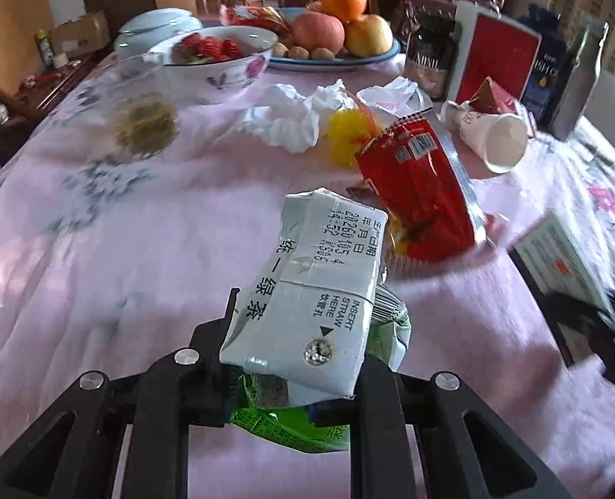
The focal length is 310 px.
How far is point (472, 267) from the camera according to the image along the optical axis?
0.21m

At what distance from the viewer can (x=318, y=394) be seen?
73 millimetres

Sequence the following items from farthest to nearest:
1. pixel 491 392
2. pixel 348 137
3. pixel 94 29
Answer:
pixel 94 29 > pixel 348 137 > pixel 491 392

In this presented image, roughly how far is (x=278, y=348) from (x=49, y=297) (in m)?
0.19

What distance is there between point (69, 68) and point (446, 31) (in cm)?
204.7

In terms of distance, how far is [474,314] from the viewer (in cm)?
18.7

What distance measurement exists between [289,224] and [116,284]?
14.6 cm

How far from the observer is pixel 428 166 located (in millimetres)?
193

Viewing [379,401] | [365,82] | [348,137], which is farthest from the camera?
[365,82]

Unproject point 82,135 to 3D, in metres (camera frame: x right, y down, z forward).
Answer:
(-0.242, -0.120, 0.257)

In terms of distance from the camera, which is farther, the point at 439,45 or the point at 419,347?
the point at 439,45

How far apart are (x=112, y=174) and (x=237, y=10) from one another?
0.38 metres

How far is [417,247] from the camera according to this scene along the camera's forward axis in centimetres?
19.8

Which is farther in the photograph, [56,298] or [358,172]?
[358,172]

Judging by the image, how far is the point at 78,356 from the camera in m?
0.15

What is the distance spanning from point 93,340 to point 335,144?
231mm

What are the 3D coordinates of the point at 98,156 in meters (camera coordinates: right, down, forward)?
(-0.204, -0.089, 0.248)

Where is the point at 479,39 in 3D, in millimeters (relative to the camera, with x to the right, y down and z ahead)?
(204, -226, 254)

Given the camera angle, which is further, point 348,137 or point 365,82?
point 365,82

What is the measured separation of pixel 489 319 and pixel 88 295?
27.0 centimetres

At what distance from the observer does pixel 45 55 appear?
121.0 centimetres

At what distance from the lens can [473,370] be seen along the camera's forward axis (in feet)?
0.54

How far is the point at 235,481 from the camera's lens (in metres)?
0.12
